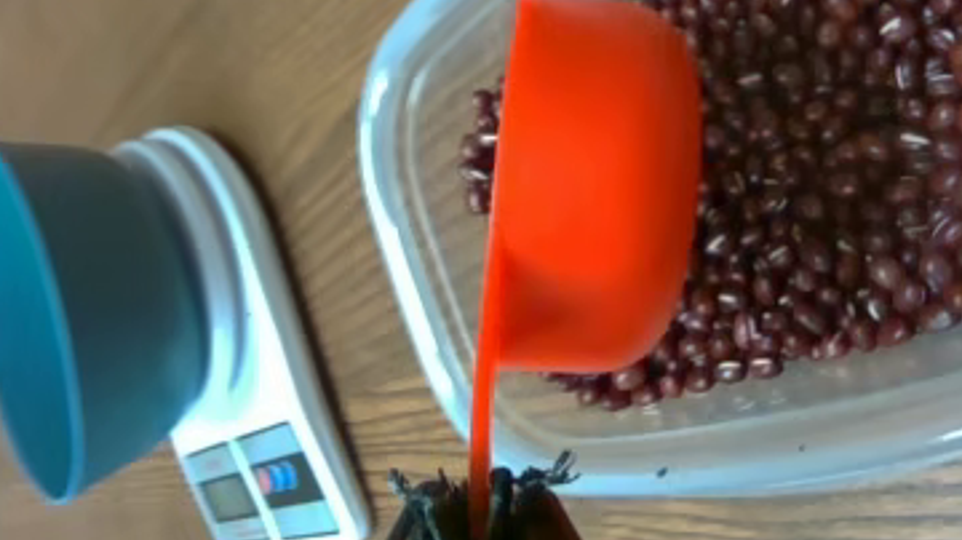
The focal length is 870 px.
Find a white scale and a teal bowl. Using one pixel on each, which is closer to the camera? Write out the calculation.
White scale: pixel (268, 471), depth ≈ 41.3 cm
Teal bowl: pixel (73, 257), depth ≈ 33.5 cm
Depths: 33.5 < 41.3
Closer: teal bowl
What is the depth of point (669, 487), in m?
0.165
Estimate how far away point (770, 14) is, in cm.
18.1
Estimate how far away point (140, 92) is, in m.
0.501
